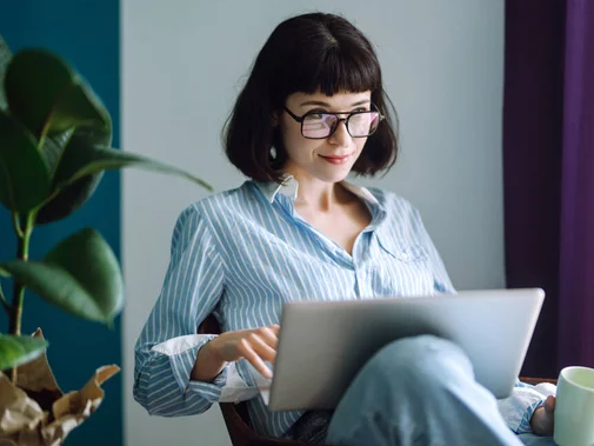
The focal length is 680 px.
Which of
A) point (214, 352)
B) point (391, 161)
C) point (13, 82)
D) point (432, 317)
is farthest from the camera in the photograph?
point (391, 161)

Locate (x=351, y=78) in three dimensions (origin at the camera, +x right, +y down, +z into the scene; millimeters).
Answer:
(106, -282, 1320)

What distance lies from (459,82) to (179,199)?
2.80 feet

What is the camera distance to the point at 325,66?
130 cm

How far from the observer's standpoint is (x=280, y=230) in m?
1.41

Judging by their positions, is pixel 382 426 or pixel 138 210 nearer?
pixel 382 426

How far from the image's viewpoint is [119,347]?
1.83 metres

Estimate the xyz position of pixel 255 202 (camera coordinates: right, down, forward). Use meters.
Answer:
(-0.09, -0.04, 1.44)

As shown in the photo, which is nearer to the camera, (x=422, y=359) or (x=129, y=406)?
(x=422, y=359)

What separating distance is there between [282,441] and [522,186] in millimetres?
1051

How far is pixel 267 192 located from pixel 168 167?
0.65 metres

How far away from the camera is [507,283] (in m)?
1.85

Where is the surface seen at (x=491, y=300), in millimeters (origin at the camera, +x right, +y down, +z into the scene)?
(283, 113, 986)

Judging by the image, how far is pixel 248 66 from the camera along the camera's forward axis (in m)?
1.91

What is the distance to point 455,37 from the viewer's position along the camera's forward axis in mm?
1850

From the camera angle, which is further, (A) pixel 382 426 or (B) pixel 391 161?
(B) pixel 391 161

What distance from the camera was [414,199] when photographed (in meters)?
1.95

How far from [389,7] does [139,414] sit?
135cm

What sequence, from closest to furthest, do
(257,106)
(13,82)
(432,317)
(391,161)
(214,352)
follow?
(13,82) → (432,317) → (214,352) → (257,106) → (391,161)

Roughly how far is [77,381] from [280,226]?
25.5 inches

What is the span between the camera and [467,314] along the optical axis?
991 mm

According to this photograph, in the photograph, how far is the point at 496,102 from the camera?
1.85m

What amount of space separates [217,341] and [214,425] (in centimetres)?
99
